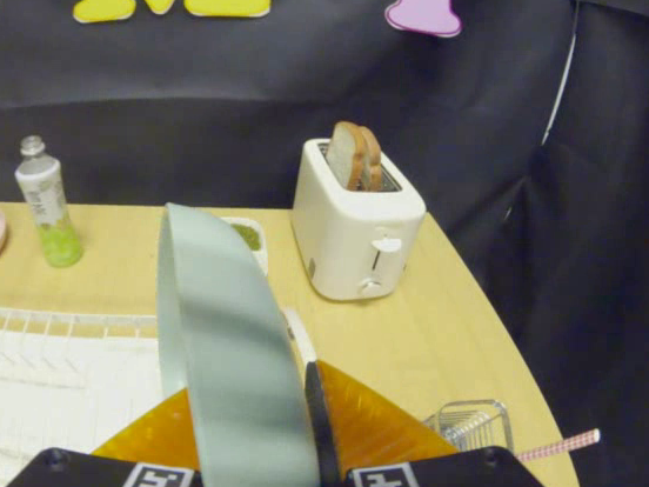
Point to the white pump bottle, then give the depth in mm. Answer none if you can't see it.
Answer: none
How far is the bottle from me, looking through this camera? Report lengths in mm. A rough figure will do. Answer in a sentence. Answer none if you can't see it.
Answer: The range from the camera to the bottle is 400 mm.
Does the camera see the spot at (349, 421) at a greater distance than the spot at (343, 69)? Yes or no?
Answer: no
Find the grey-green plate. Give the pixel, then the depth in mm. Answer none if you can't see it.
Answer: (233, 399), 84 mm
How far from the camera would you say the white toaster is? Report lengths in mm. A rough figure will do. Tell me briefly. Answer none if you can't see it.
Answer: The depth at the white toaster is 468 mm.
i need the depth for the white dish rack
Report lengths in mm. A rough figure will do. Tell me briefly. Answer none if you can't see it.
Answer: The depth at the white dish rack is 295 mm.
